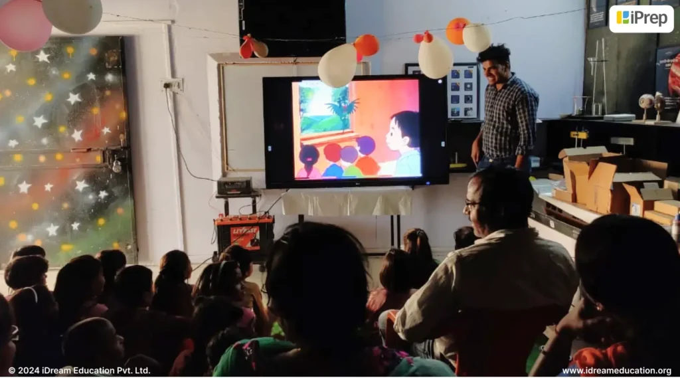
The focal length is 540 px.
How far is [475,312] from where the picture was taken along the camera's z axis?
4.85 feet

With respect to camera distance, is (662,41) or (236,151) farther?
(236,151)

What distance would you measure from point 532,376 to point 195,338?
1010mm

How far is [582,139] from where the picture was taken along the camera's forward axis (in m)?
4.14

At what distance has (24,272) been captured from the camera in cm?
219

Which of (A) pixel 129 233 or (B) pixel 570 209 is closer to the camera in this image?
(B) pixel 570 209

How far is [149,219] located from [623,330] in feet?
14.3

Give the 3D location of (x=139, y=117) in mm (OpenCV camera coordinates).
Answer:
(-1745, -625, 4664)

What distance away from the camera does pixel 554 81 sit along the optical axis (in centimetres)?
472

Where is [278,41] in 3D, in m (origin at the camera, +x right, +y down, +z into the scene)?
(-0.49, -1.18, 4.27)

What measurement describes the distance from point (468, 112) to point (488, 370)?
11.4 ft

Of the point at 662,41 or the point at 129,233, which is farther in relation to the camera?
the point at 129,233

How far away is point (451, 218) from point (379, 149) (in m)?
1.09

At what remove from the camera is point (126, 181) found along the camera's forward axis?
4.68 m

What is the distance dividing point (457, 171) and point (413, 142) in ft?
1.67

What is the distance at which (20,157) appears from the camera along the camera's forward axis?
459 centimetres

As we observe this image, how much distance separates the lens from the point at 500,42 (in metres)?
4.66

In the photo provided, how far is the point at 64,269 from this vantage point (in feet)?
6.81

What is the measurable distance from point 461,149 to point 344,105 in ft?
3.56

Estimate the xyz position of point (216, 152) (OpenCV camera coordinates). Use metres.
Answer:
(-1.08, -0.32, 4.71)

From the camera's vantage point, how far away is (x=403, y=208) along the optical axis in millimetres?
4320
